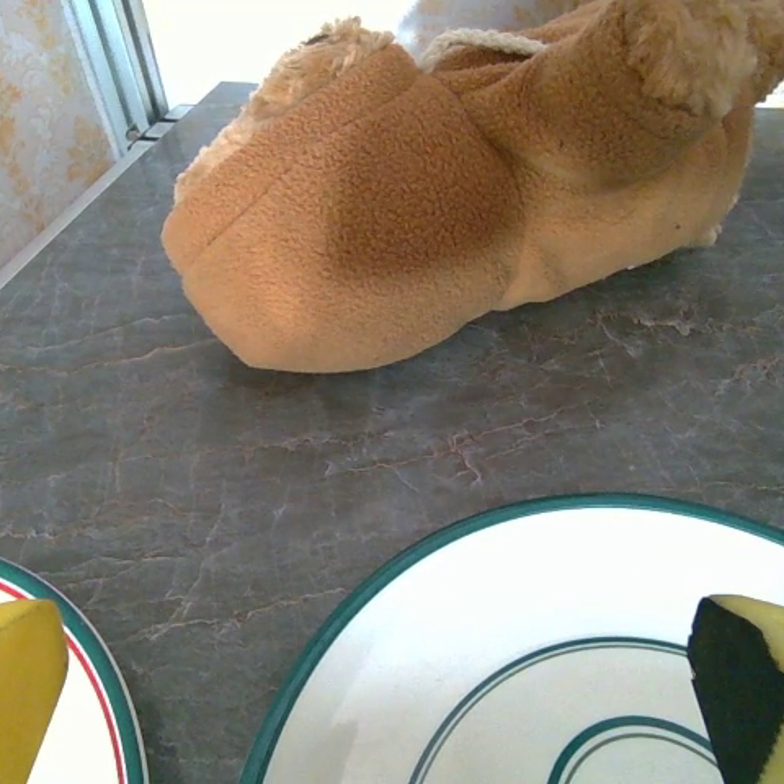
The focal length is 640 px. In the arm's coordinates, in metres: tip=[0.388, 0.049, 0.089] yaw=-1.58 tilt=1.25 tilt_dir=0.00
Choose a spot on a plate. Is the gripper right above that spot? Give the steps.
Plate: pixel (510, 652)
Going straight down, the gripper lands at: (380, 771)
Error right in the image ≈ 0.033 m
Error up in the image ≈ 0.026 m
Image right, in the arm's axes = (cos(yaw), sin(yaw)) = (cos(-1.58), sin(-1.58)) = (-0.009, -1.000)
Image up, in the arm's axes = (-sin(yaw), cos(yaw)) = (1.000, -0.009)
Move = error right · image right + error up · image up = 0.033 · (-0.009, -1.000) + 0.026 · (1.000, -0.009) = (0.026, -0.033) m
New position = tip + move = (0.388, 0.049) + (0.026, -0.033) = (0.414, 0.016) m
Length of the move = √(0.026² + (-0.033)²) = 0.042 m
Lined up (within 0.02 m)? 0.042 ≥ 0.02, so no
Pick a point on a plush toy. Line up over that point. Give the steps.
Plush toy: pixel (387, 196)
Going straight down, the gripper lands at: (380, 771)
Error right in the image ≈ 0.005 m
Error up in the image ≈ 0.128 m
Image right, in the arm's axes = (cos(yaw), sin(yaw)) = (cos(-1.58), sin(-1.58)) = (-0.009, -1.000)
Image up, in the arm's axes = (-sin(yaw), cos(yaw)) = (1.000, -0.009)
Move = error right · image right + error up · image up = 0.005 · (-0.009, -1.000) + 0.128 · (1.000, -0.009) = (0.128, -0.006) m
New position = tip + move = (0.388, 0.049) + (0.128, -0.006) = (0.516, 0.043) m
Length of the move = √(0.128² + (-0.006)²) = 0.128 m
Already lined up (within 0.02 m)? 0.128 ≥ 0.02, so no
